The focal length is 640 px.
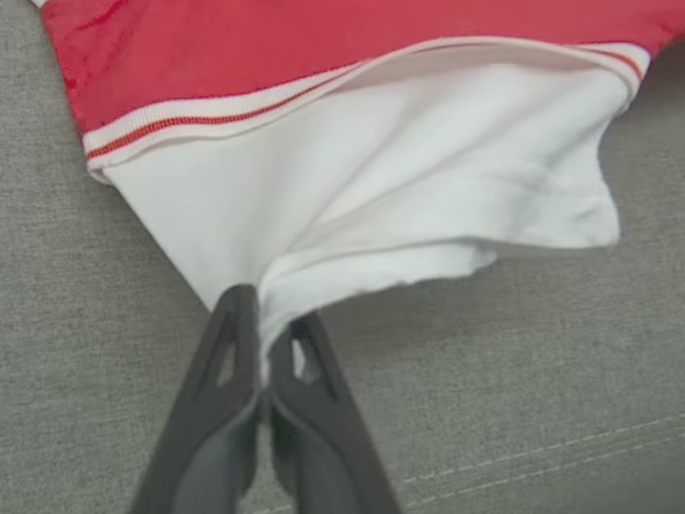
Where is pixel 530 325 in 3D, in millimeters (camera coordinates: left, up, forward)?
(-60, -22, 221)

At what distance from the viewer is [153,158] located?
18.1 centimetres

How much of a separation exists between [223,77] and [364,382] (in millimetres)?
106

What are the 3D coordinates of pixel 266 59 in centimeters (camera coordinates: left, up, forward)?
(2.5, 6.6, 21.0)

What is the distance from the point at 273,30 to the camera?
0.713 feet

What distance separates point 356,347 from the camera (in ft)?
0.65

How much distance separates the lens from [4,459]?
0.16 meters

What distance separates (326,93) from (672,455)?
0.559ft

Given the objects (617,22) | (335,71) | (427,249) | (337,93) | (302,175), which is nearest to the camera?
(427,249)

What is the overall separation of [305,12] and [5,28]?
0.10 m

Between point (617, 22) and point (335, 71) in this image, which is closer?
point (335, 71)

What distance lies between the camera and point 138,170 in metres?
0.18

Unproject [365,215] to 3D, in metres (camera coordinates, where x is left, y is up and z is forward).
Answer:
(-0.004, 0.009, 0.132)

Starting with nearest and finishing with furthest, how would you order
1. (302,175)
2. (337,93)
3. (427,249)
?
(427,249) < (302,175) < (337,93)

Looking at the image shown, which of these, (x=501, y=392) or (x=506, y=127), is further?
(x=501, y=392)

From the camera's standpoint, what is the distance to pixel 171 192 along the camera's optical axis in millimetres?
174

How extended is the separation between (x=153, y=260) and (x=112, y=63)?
0.225ft

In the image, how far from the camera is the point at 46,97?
0.645 ft

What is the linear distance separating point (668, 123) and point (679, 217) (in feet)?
0.13

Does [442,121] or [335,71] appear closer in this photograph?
[442,121]

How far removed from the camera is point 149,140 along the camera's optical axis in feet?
0.60

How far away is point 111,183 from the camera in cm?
17.9

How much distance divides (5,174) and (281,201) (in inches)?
3.71
